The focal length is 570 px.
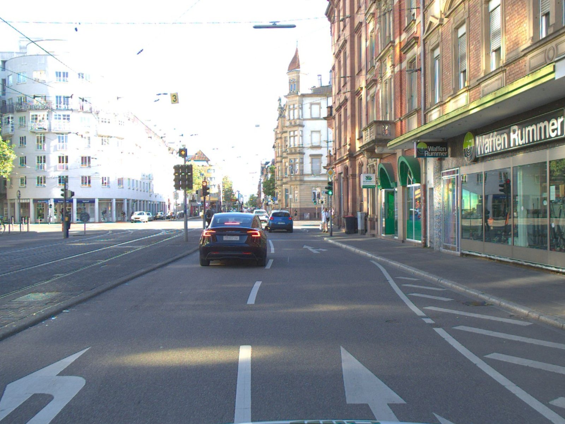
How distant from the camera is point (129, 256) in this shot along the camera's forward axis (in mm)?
18776

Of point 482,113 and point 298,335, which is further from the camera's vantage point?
point 482,113

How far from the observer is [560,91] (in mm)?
11275

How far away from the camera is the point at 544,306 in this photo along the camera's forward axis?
28.9 ft

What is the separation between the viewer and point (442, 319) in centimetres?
810

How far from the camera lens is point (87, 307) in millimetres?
9122

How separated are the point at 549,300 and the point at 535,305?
0.76 m

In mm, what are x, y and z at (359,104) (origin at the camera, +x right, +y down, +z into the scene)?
(4802, -6374, 35390)

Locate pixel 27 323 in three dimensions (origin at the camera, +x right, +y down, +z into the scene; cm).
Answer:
(-335, 140, 763)

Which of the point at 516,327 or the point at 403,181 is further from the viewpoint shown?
the point at 403,181

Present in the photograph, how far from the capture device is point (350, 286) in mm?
11605

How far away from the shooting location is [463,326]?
7.61 metres

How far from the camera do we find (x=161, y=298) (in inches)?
399

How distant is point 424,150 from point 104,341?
14131mm

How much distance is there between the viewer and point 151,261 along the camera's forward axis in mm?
16485

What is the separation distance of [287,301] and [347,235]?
74.8 feet

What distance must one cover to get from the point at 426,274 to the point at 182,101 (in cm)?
1243

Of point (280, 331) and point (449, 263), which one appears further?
point (449, 263)

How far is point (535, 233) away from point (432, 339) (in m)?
8.69

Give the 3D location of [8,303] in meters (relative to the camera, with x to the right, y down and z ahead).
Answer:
(-4.37, 1.39, 9.29)

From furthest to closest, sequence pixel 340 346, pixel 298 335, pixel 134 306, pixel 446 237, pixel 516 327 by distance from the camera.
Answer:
1. pixel 446 237
2. pixel 134 306
3. pixel 516 327
4. pixel 298 335
5. pixel 340 346

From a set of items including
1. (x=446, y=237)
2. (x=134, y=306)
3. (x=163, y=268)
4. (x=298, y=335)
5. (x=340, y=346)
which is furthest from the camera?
(x=446, y=237)

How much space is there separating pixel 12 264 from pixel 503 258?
13662 millimetres
